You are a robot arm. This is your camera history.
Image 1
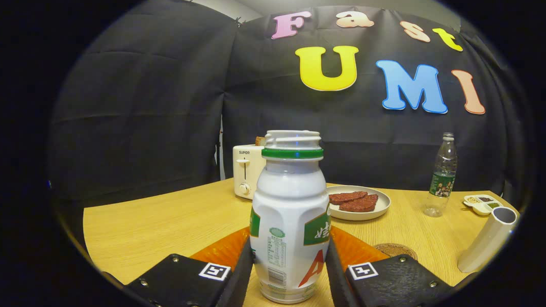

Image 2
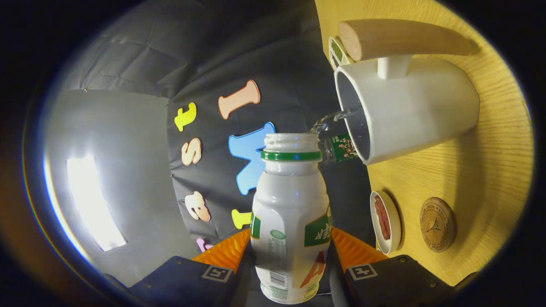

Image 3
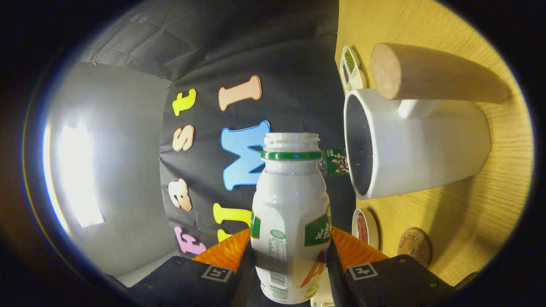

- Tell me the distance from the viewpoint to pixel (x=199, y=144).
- 101.3 centimetres
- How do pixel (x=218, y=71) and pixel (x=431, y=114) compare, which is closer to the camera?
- pixel (x=431, y=114)
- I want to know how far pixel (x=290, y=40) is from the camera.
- 88.6 centimetres
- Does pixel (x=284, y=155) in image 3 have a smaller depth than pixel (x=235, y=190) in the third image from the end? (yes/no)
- yes
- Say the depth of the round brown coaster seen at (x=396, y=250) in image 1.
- 16.2 centimetres
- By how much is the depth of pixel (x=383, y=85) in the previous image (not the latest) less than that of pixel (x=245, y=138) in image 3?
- 82.5 centimetres
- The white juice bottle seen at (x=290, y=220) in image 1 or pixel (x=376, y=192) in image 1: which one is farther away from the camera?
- pixel (x=376, y=192) in image 1
